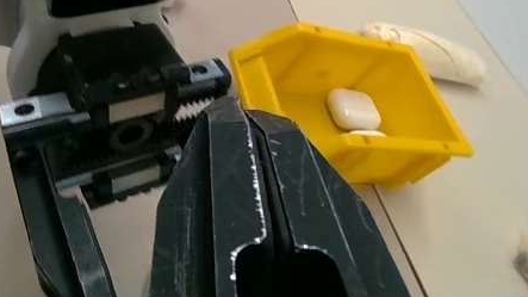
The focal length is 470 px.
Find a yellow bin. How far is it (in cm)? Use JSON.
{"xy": [284, 70], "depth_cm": 40.9}
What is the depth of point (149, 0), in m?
0.149
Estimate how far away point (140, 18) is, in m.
0.158
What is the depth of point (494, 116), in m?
0.568
